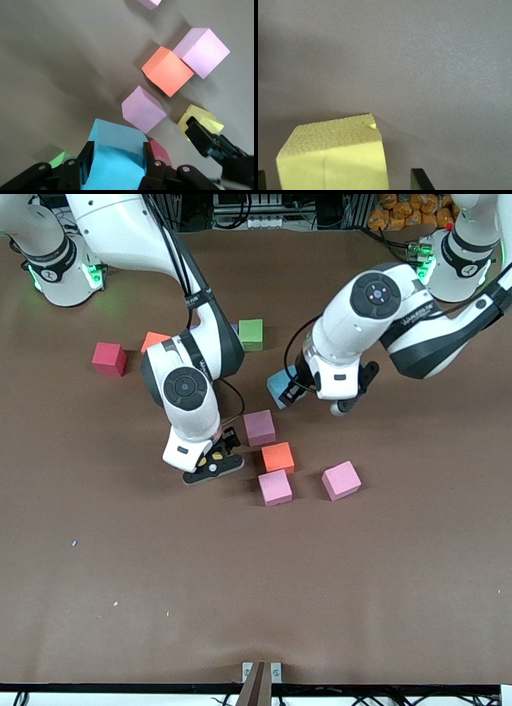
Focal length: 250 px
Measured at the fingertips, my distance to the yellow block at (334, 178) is 0.029 m.
